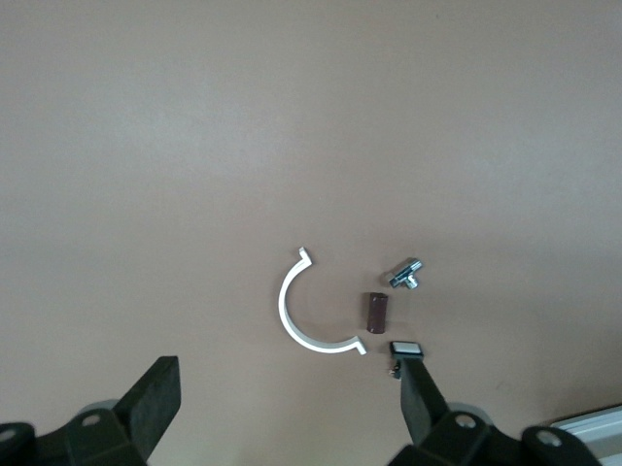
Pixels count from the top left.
Distance between the surface at (501, 93) and the surface at (175, 309) please
Answer in a sentence. The real-world distance between the surface at (501, 93) and the surface at (175, 309) is approximately 24.1 inches.
depth of the surface at (497, 237)
Answer in a sentence. The surface at (497, 237) sits 23.6 inches from the camera.
How far into the scene is the surface at (501, 93), counting from the camera? Answer in a sentence. The surface at (501, 93) appears at a camera distance of 22.2 inches.
